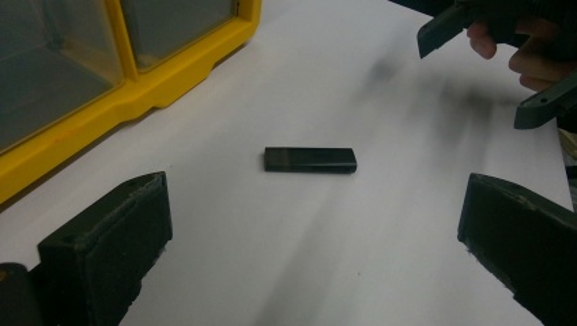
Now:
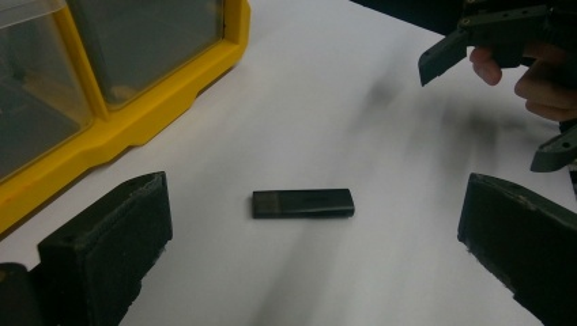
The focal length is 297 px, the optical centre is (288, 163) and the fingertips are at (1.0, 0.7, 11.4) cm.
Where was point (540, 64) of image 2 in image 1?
[533, 41]
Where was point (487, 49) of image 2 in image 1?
[483, 24]
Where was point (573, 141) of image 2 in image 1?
[549, 97]
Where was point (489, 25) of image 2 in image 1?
out of view
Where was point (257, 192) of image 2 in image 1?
[269, 148]
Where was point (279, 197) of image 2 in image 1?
[289, 153]
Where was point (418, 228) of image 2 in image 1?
[415, 187]
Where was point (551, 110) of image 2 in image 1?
[542, 84]
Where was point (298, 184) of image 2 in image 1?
[305, 144]
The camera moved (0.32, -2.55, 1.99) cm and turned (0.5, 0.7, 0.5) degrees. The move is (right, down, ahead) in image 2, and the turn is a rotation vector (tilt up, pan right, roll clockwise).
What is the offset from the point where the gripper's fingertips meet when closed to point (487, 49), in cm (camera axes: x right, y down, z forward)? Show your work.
In image 1: (483, 24)
Lens distortion: small
Corrected for the turn = (483, 24) rotated by (-0.5, -0.7, -0.5) degrees = (476, 27)
Parallax in y = 27 - 49 = -22 px
Pixels from centre = 27 - 163 = -136 px
Depth = (focal length * move down - pixels from centre * move ahead) / parallax = (297 * (-2.55) - (-136) * 1.99) / (-22) = (-757.35 - (-270.64)) / (-22) = -486.71 / (-22) = 22.1 cm
Right of the camera ≈ 15.0 cm
Down from the camera ≈ -8.6 cm
Offset = (right, down, depth) - fingertips = (15.0, -8.6, 22.1) - (1.0, 0.7, 11.4) = (14.0, -9.3, 10.7) cm
Between the fingers? no
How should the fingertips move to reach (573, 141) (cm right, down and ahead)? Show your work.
In image 1: (549, 97)
Lens distortion: small
Corrected for the turn = (549, 97) rotated by (-0.5, -0.7, -0.5) degrees = (542, 98)
Parallax in y = 98 - 141 = -43 px
Pixels from centre = 98 - 163 = -65 px
Depth = (focal length * move down - pixels from centre * move ahead) / parallax = (297 * (-2.55) - (-65) * 1.99) / (-43) = (-757.35 - (-129.35)) / (-43) = -628 / (-43) = 14.6 cm
Right of the camera ≈ 14.2 cm
Down from the camera ≈ -1.1 cm
Offset = (right, down, depth) - fingertips = (14.2, -1.1, 14.6) - (1.0, 0.7, 11.4) = (13.2, -1.8, 3.2) cm
Between the fingers? no
